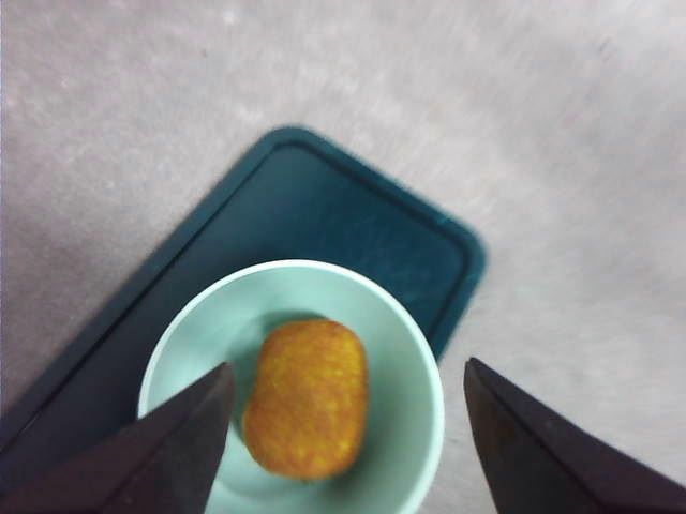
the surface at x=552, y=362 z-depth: 28.6 cm.
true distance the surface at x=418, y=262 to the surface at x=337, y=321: 7.5 cm.
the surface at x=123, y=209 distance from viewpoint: 28.0 cm.
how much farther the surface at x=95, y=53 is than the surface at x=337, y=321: 7.8 cm.
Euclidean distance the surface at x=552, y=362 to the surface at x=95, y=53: 34.9 cm.
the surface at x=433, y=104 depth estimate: 35.2 cm.
